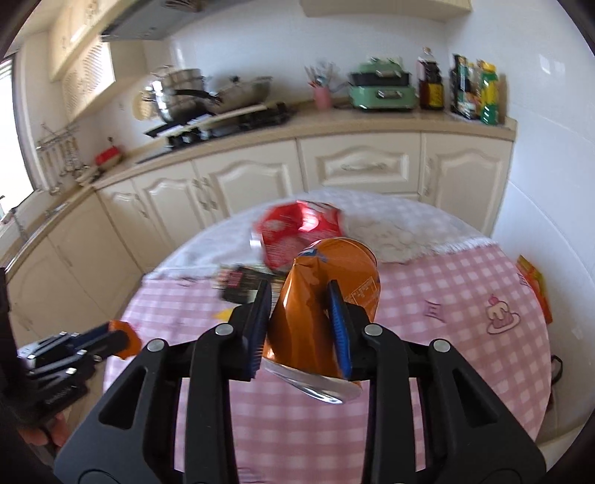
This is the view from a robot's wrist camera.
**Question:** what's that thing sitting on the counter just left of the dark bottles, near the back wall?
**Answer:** it's a green box-shaped appliance with a dark top.

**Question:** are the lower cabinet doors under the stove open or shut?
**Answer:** the lower cabinet doors are shut.

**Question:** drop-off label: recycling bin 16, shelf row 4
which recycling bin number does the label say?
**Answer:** the label says recycling bin 16.

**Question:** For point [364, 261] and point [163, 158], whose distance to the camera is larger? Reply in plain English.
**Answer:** Depth comparison of point [364, 261] and point [163, 158]: the farther is point [163, 158].

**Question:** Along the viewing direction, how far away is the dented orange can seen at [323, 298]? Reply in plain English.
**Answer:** The z-distance from the camera to the dented orange can seen at [323, 298] is 4.5 in.

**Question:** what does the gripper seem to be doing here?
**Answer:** it seems to be picking up or moving an item from the table.

